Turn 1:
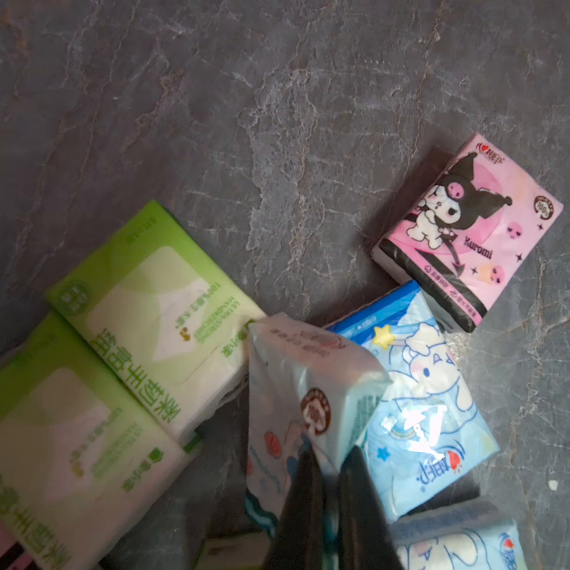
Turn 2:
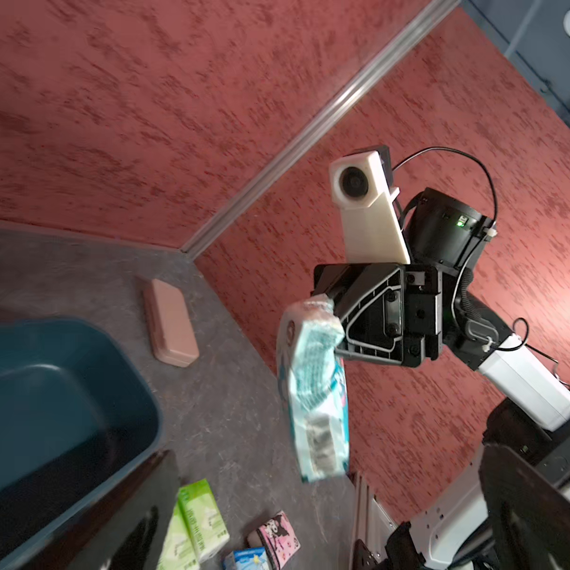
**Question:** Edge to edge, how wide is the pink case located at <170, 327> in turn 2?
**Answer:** 6.8 cm

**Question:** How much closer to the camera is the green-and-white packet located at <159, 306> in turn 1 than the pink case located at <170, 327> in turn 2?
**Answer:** 42.0 cm

